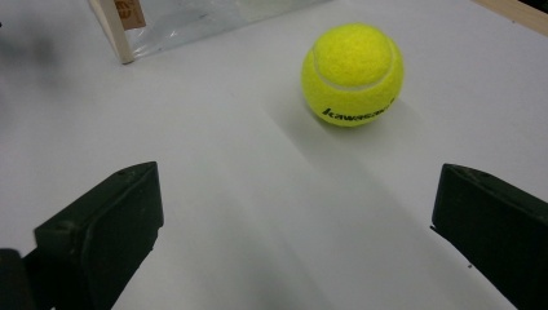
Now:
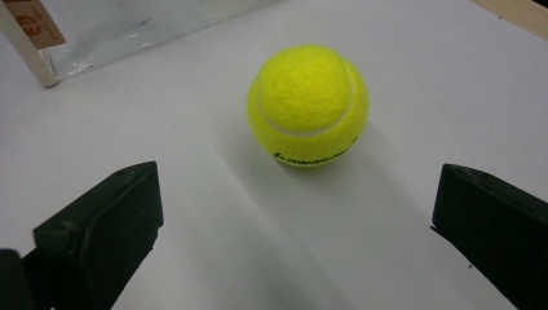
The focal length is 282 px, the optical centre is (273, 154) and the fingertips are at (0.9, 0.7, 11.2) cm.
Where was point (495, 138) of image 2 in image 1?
[511, 118]
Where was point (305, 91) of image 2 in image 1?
[356, 52]
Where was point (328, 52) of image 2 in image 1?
[373, 27]
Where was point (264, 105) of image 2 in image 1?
[321, 66]
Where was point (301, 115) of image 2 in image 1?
[352, 72]
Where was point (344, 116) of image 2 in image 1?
[386, 76]
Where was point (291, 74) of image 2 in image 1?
[345, 41]
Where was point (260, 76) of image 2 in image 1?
[316, 46]
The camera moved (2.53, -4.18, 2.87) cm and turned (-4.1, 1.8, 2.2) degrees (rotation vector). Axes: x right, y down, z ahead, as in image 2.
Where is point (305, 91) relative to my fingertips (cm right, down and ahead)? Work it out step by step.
In image 1: (356, 52)
Lens distortion: small
Corrected for the turn = (356, 52) rotated by (4.1, -1.8, -2.2) degrees = (344, 26)
Disparity in y = 26 − 91 = -65 px
Pixels from centre = 26 − 154 = -128 px
Depth = (focal length × move down − pixels from centre × move ahead) / disparity = (282 × (-4.18) − (-128) × 2.87) / (-65) = (-1178.76 − (-367.36)) / (-65) = -811.4 / (-65) = 12.5 cm
Right of the camera = (x − centre x) × depth / focal length = (305 − 273) × 12.5 / 282 = 1.4 cm
Down from the camera = (y − centre y) × depth / focal length = (91 − 154) × 12.5 / 282 = -2.8 cm
From the fingertips = (right, down, depth) − fingertips = (1.4, -2.8, 12.5) − (0.9, 0.7, 11.2) = (0.5, -3.5, 1.3) cm
Is that point where the fingertips would close? no
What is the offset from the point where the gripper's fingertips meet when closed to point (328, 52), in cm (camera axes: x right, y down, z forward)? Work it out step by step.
In image 1: (373, 27)
Lens distortion: small
Corrected for the turn = (373, 27) rotated by (4.1, -1.8, -2.2) degrees = (361, 0)
Disparity in y = 0 − 52 = -52 px
Pixels from centre = 0 − 154 = -154 px
Depth = (focal length × move down − pixels from centre × move ahead) / disparity = (282 × (-4.18) − (-154) × 2.87) / (-52) = (-1178.76 − (-441.98)) / (-52) = -736.78 / (-52) = 14.2 cm
Right of the camera = (x − centre x) × depth / focal length = (328 − 273) × 14.2 / 282 = 2.8 cm
Down from the camera = (y − centre y) × depth / focal length = (52 − 154) × 14.2 / 282 = -5.1 cm
From the fingertips = (right, down, depth) − fingertips = (2.8, -5.1, 14.2) − (0.9, 0.7, 11.2) = (1.9, -5.8, 3.0) cm
Is that point where the fingertips would close? no
